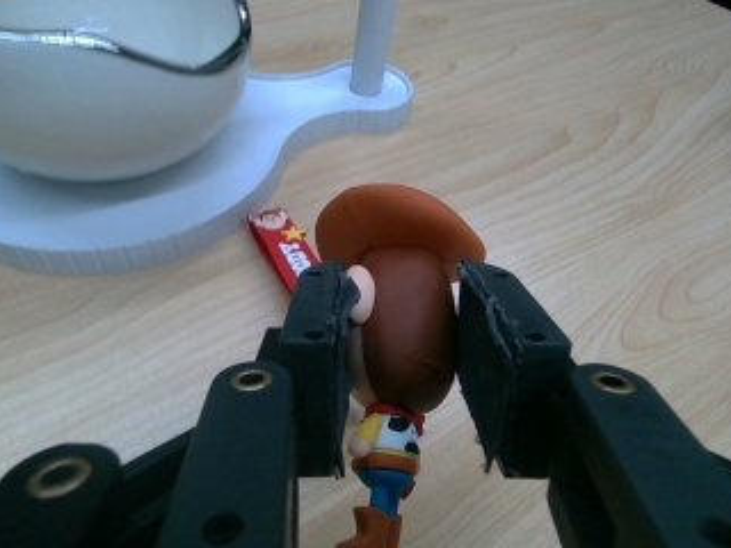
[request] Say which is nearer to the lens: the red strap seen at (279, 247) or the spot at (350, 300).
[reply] the spot at (350, 300)
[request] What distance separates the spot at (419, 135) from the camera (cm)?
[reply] 30 centimetres
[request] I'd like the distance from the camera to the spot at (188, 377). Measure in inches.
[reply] 7 inches
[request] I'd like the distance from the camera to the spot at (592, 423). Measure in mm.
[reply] 63 millimetres
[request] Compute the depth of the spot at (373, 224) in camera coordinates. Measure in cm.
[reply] 12 centimetres
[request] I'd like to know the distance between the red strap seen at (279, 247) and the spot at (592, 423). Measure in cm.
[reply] 17 centimetres
